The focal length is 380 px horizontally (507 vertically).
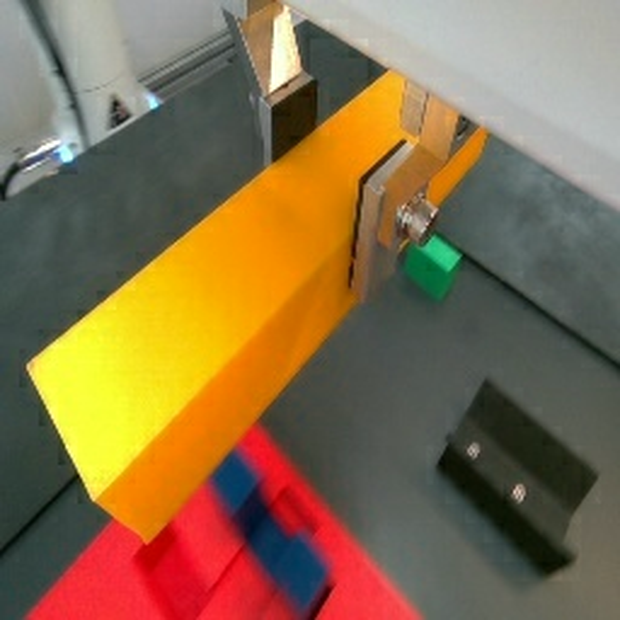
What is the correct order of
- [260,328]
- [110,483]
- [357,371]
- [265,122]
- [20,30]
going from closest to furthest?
[110,483] → [260,328] → [265,122] → [357,371] → [20,30]

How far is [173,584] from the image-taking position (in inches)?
13.46

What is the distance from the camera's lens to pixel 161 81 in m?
0.86

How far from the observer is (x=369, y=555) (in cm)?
36.2

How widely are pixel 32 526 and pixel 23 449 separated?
0.06 meters

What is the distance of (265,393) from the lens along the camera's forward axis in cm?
14.1

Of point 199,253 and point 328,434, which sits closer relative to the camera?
point 199,253

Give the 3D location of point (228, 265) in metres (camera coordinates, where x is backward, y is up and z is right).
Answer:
(-0.127, 0.012, -0.025)

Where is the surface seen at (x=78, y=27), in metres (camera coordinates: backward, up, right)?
(-0.446, 0.254, -0.266)

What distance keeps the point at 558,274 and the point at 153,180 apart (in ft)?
1.67

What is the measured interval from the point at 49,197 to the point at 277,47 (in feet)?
1.13

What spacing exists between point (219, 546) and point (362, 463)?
16.2 centimetres

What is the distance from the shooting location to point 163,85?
34.48 inches

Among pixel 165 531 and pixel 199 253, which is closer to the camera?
pixel 199 253

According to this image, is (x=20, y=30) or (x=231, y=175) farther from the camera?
(x=20, y=30)

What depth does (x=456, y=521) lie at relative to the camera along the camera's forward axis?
376mm

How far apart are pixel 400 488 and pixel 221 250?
0.33 metres

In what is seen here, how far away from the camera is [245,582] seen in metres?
0.31

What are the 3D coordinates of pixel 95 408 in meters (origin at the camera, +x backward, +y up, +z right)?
(-0.103, -0.020, -0.057)

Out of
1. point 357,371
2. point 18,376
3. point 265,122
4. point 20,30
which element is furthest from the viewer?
point 20,30

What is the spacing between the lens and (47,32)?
438mm

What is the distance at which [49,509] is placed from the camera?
38.3 centimetres

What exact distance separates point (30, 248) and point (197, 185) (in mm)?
181
